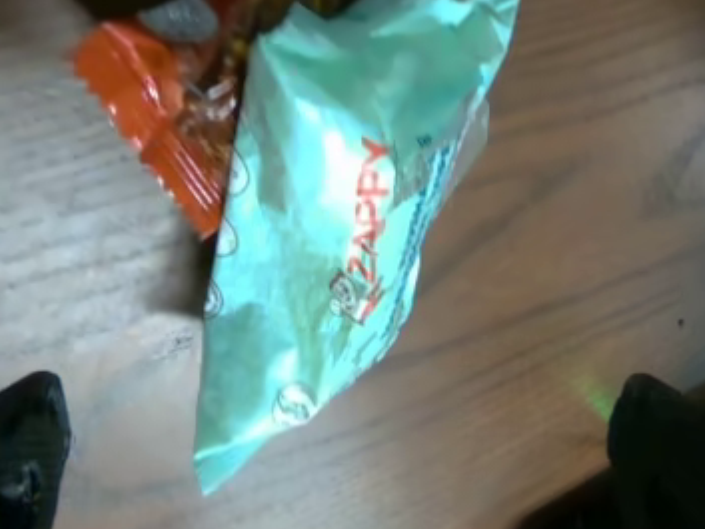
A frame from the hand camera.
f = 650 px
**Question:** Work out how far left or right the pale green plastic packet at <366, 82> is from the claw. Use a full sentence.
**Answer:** I need to move sideways to line up with the pale green plastic packet at <366, 82>, and the move is 0.7 centimeters right.

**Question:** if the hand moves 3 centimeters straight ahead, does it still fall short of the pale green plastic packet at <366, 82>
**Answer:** Yes

